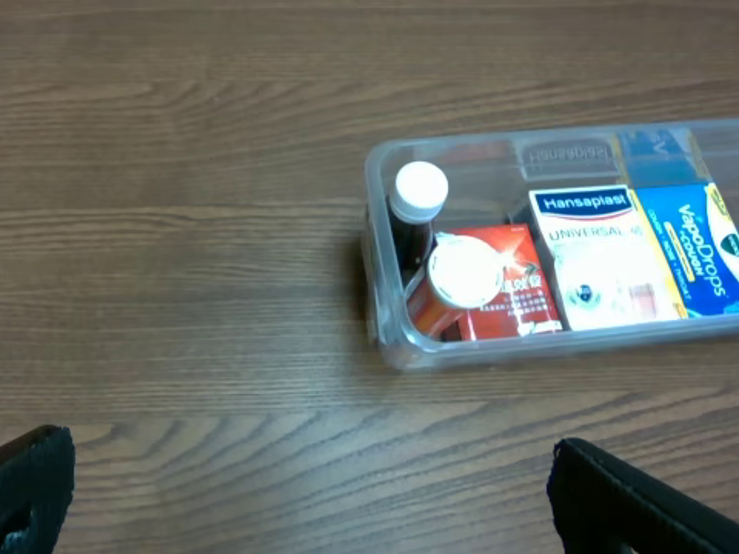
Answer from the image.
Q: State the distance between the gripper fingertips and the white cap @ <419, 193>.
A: 202 mm
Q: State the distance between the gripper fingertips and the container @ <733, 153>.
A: 416 mm
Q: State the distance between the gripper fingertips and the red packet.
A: 274 mm
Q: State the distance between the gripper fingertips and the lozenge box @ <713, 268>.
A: 391 mm
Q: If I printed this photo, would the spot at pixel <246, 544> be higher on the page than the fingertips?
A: no
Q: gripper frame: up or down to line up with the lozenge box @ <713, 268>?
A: down
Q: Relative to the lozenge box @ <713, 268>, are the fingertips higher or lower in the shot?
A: lower
